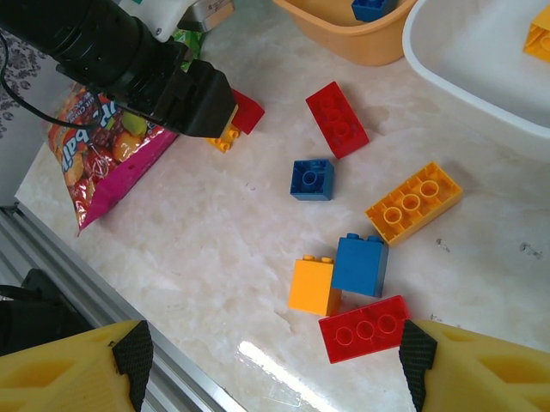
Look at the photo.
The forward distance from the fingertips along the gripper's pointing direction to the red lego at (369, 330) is 11 cm.
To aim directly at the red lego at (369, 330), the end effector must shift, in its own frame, down.
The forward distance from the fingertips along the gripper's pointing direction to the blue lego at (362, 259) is 14 cm.
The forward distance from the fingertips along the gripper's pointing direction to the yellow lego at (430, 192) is 16 cm.
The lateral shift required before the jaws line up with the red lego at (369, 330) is 7 cm to the right.
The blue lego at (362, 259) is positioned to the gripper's right.
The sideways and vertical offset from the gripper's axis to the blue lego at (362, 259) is 6 cm to the right and 7 cm down.
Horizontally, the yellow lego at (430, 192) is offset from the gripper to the right.
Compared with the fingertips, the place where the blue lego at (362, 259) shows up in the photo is higher.
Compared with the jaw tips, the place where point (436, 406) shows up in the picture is lower.
